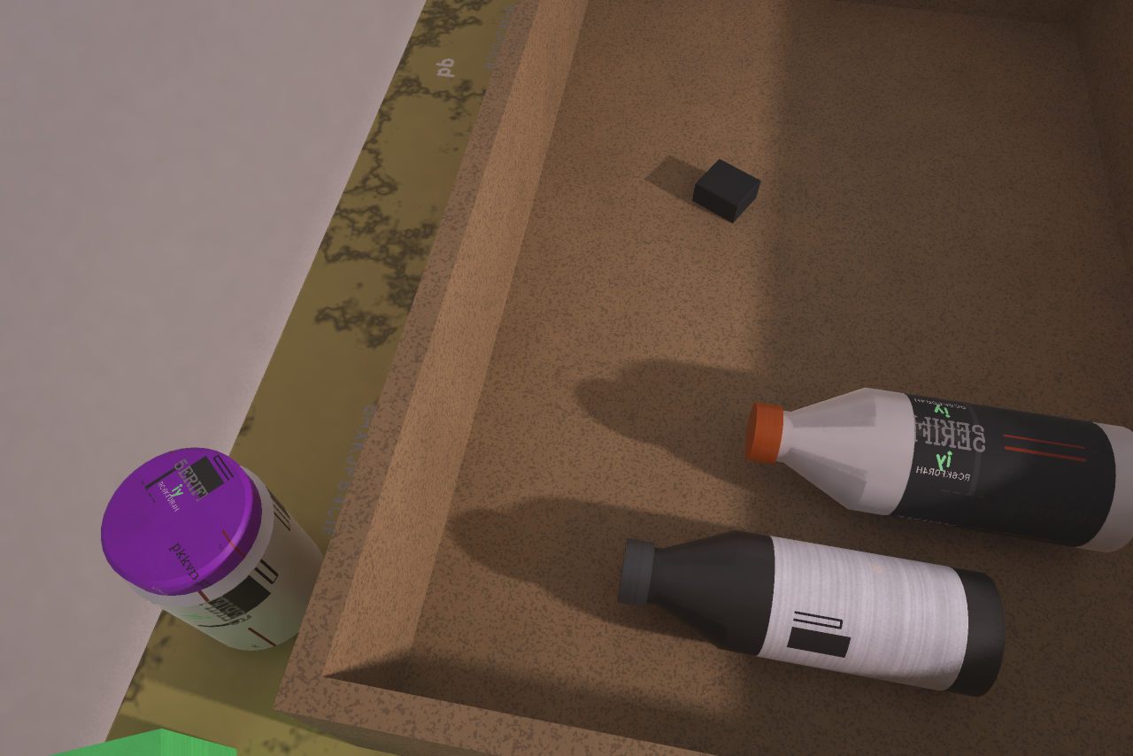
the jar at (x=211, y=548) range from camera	30 centimeters
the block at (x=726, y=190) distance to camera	51 centimeters
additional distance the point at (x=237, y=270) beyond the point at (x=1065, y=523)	97 centimeters
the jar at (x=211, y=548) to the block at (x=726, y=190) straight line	36 centimeters
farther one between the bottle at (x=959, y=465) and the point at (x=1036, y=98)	the point at (x=1036, y=98)
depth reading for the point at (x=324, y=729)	30 centimeters
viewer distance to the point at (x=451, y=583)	39 centimeters
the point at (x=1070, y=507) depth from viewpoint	36 centimeters
